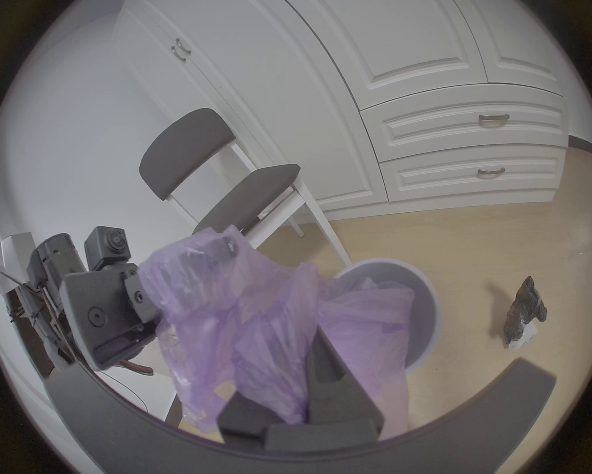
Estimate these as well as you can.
Find the depth of the spot at pixel (434, 272). Use metres.
Close to 0.400 m.

please estimate depth for the spot at pixel (327, 93)
Use metres.
0.365 m.

how far past the spot at pixel (417, 361) is the spot at pixel (353, 163), depth-wise
Use metres.
Estimated 0.369 m.

I'd like to know the distance between the spot at pixel (337, 209) and the spot at pixel (353, 196). Use metres.
It's about 0.127 m.

Identify the one closer to the camera: the spot at pixel (337, 209) or the spot at pixel (179, 180).
The spot at pixel (179, 180), I think.

From this vantage point, how far off is the spot at pixel (353, 196)? Use metres.
0.643 m from the camera.

distance from the spot at pixel (327, 93) to the spot at pixel (353, 163)? Use metres.
Close to 0.250 m.

